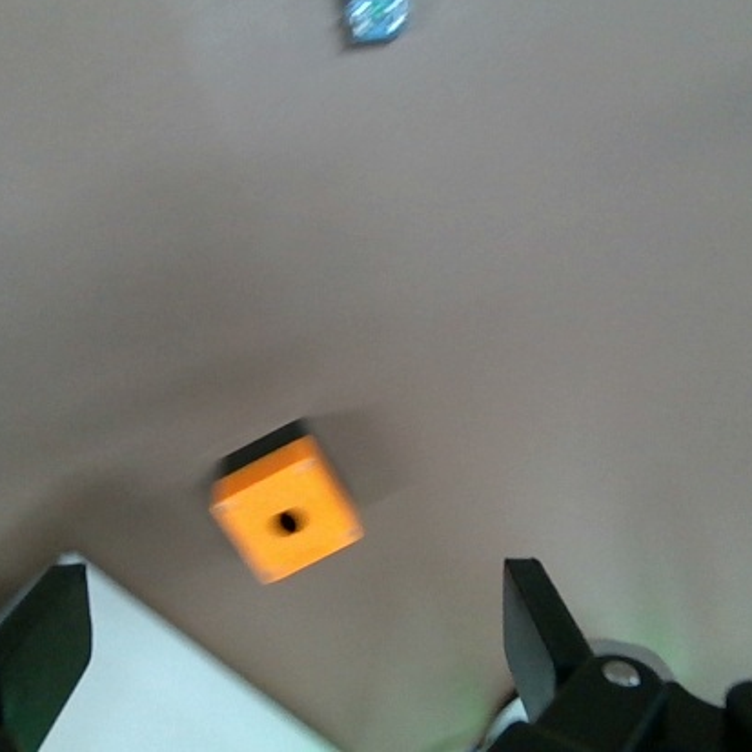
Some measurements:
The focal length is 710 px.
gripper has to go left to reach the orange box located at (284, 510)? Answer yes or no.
yes
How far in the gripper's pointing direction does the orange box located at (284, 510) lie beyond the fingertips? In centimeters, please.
In the pointing direction, the distance still to close between the jaws and the orange box located at (284, 510) is 33.7 cm.
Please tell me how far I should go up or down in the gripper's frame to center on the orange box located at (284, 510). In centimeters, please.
The up/down move of the end effector in its own frame that lines it up with the orange box located at (284, 510) is 12.0 cm down.
